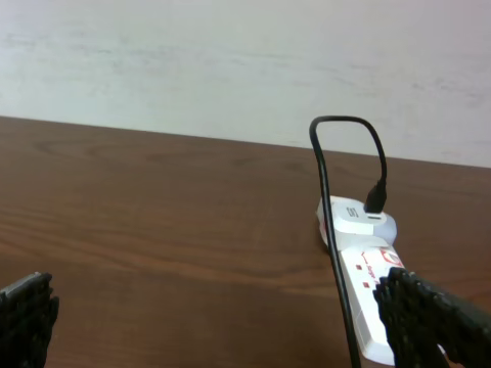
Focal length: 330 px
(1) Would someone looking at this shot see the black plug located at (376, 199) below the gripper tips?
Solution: no
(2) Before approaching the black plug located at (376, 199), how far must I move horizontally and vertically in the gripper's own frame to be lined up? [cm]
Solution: right 16.7 centimeters and down 8.2 centimeters
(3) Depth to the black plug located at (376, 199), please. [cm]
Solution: 33.1 centimeters
